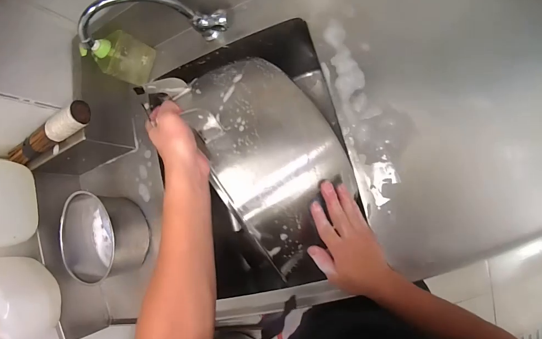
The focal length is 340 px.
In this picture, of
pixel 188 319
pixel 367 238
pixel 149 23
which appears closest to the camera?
pixel 188 319

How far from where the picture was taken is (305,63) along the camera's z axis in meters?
0.821

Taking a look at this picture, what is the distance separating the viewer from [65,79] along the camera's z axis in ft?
1.843

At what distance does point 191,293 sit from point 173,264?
0.037 meters

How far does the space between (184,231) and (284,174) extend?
0.531 ft

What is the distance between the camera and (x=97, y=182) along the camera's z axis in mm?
720

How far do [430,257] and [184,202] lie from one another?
1.278 ft

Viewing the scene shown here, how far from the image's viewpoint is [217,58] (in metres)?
0.679

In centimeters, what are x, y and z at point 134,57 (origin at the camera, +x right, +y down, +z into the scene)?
(-28.2, -23.0, 63.6)

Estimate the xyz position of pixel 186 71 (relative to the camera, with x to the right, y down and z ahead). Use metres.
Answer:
(-0.172, -0.198, 0.659)

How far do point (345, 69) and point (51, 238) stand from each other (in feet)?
2.186

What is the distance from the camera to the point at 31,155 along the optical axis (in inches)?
22.52

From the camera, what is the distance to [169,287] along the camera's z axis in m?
0.333

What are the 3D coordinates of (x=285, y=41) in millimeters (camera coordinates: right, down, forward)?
(31, -293, 739)

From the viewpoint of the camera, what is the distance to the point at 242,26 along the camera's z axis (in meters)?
0.613

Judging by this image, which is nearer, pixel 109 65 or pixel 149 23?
pixel 109 65

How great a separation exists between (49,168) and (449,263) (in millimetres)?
844

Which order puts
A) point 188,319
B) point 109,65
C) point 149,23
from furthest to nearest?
point 149,23 → point 109,65 → point 188,319

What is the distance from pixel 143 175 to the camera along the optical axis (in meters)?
0.669

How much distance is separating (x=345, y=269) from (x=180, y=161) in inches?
10.31

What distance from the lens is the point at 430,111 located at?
497mm

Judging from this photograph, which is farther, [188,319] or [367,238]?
[367,238]
